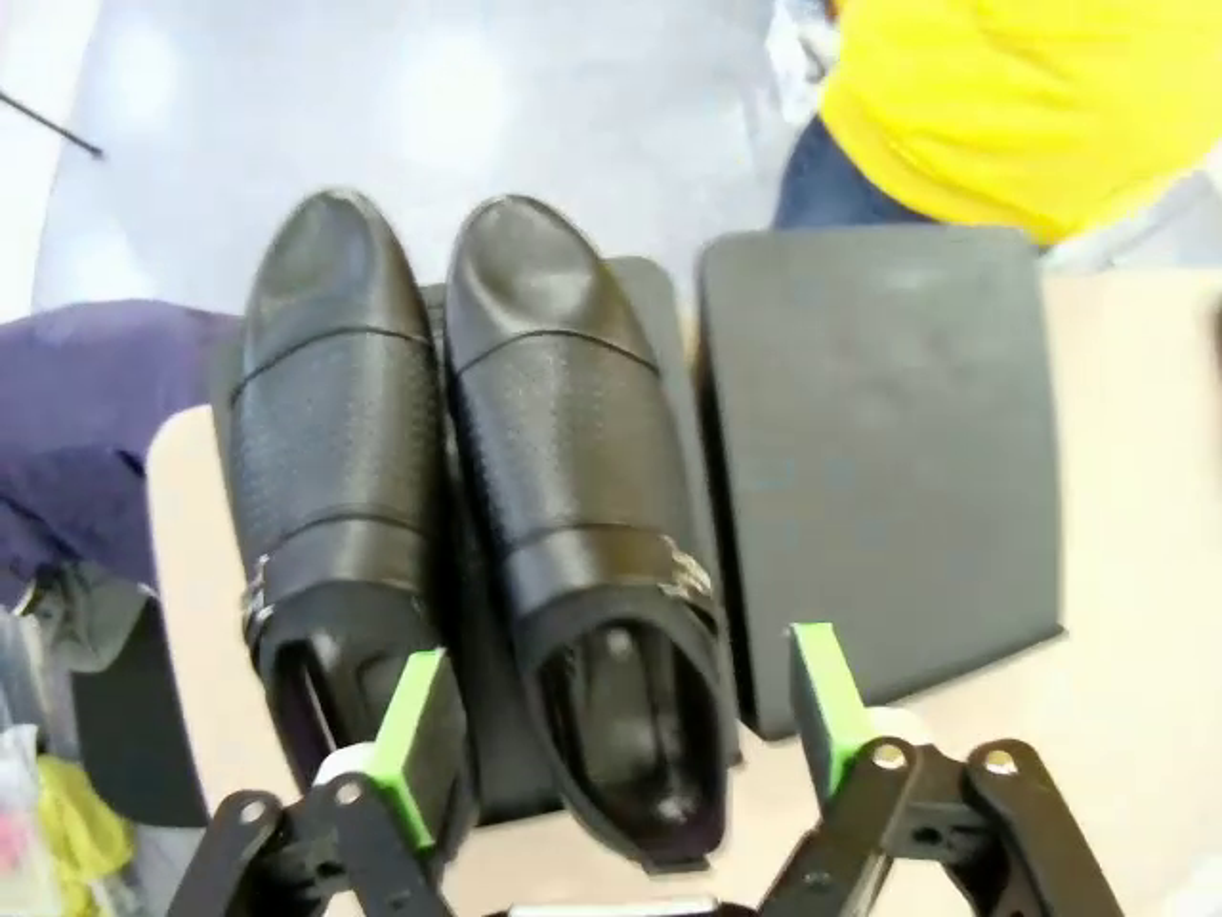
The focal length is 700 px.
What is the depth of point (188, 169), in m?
1.352
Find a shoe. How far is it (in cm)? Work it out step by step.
Position in the image: (558, 402)
Edges: (495, 558), (687, 509)
Size in the image = √((687 − 495)² + (558 − 509)²) = 198 px
Actual size ≈ 7.1 cm
Depth = focal length × actual size ÷ size in the image = 700 × 7.1 ÷ 198 = 25.1 cm
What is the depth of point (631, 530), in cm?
23.0
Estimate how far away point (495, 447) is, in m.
0.240
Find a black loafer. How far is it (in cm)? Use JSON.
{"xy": [337, 488], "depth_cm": 21.3}
